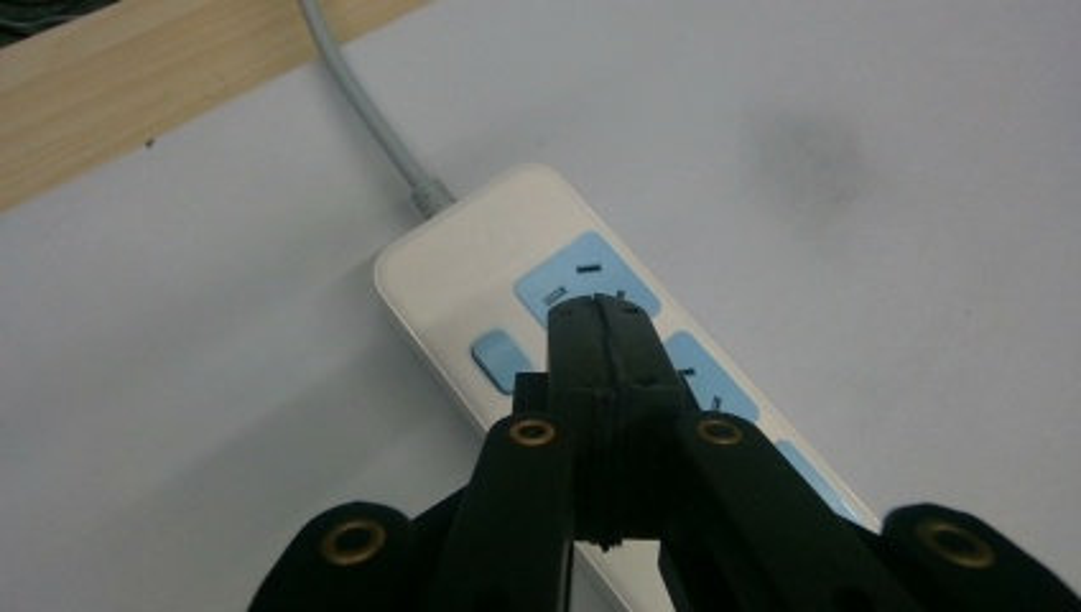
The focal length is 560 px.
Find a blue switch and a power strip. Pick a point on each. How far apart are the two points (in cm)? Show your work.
Blue switch: pixel (500, 358), depth ≈ 15.6 cm
Power strip: pixel (518, 251), depth ≈ 16.9 cm
Difference across the image ≈ 3.2 cm
Depth difference = 16.9 - 15.6 = 1.3 cm
Straight-line distance = √(difference across the image² + depth difference²) = √(3.2² + 1.3²) = 3.5 cm
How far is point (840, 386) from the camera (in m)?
0.199
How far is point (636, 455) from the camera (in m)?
0.078
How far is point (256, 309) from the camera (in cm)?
18.4
